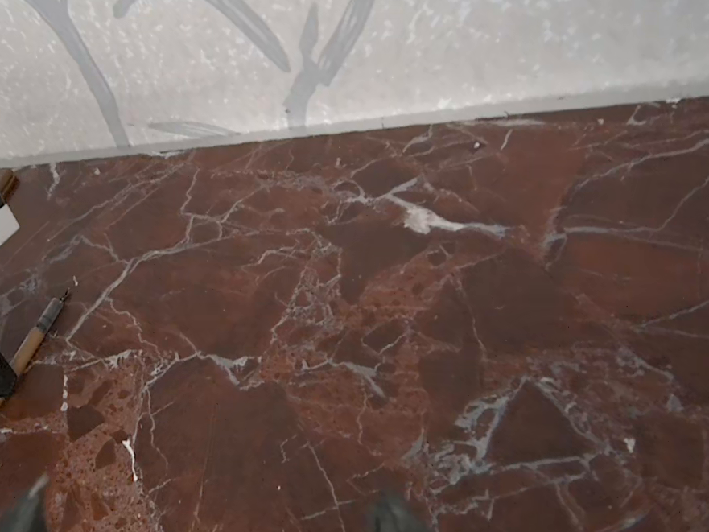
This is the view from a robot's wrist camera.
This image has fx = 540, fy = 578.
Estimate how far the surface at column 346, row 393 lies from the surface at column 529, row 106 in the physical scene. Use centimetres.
27.2
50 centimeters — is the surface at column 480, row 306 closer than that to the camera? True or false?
true
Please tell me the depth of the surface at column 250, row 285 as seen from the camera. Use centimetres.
39.4
